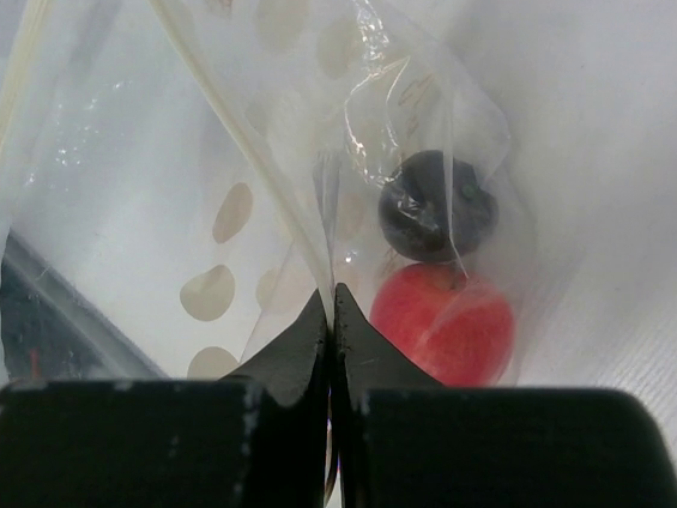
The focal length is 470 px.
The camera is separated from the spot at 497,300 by 362 mm.
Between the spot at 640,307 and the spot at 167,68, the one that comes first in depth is the spot at 640,307.
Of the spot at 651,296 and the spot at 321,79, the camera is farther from the spot at 321,79.
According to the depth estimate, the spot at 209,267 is 487 mm from the camera.
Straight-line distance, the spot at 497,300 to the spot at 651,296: 125 mm.
